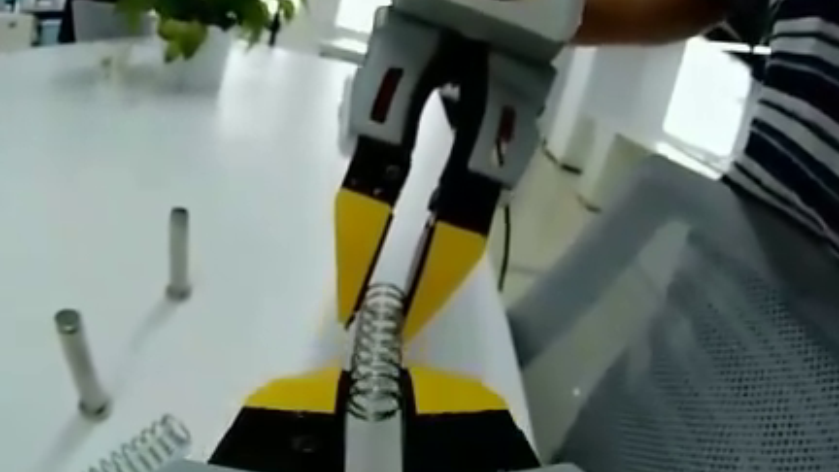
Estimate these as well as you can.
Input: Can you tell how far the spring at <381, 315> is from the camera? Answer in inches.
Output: 5.4 inches
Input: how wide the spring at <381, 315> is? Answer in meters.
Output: 0.016 meters
